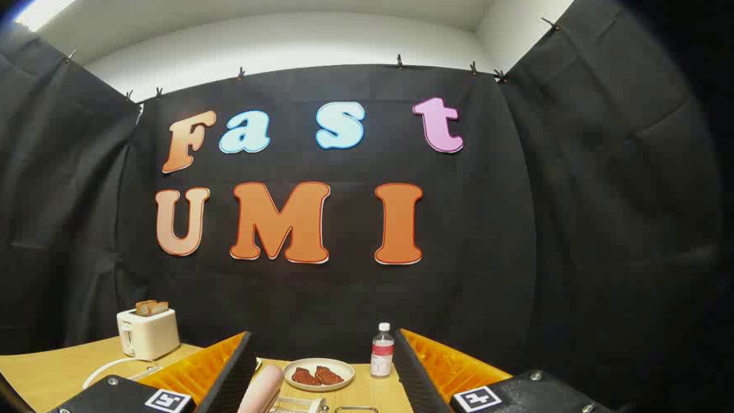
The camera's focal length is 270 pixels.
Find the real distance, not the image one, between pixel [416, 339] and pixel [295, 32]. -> Approx. 227.4 centimeters
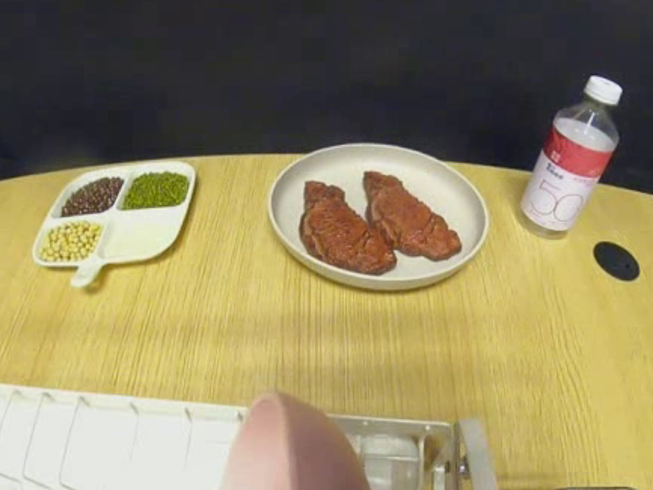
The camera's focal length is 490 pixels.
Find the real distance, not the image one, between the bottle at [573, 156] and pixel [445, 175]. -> Approx. 13.2 centimeters
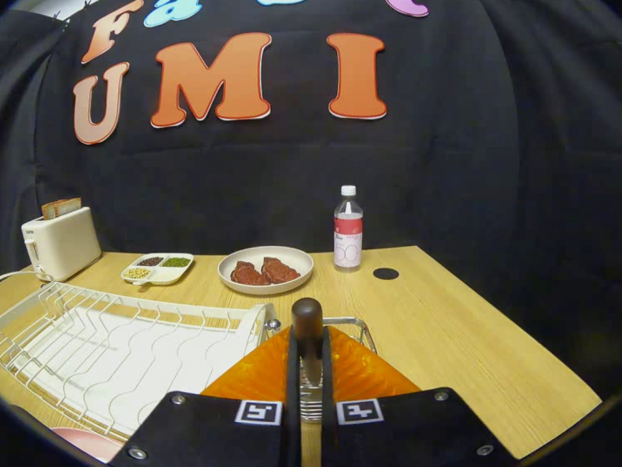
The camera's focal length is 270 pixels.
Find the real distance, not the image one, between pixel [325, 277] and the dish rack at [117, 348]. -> Approx. 38.3 centimeters
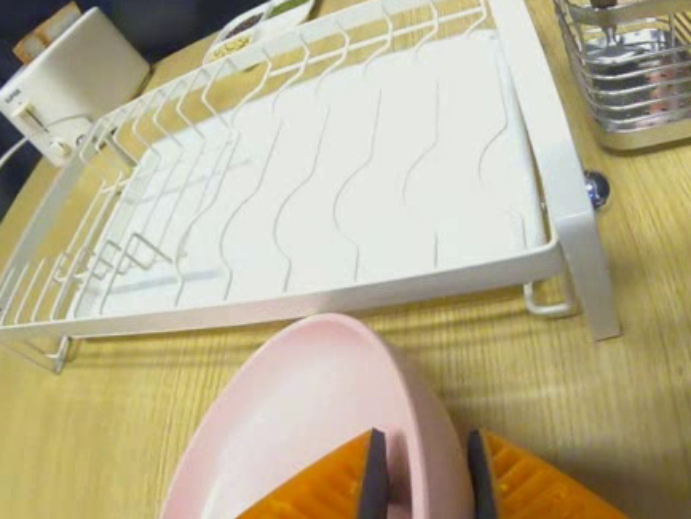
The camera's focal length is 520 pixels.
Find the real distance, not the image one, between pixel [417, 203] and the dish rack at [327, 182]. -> Approx. 7.2 centimeters
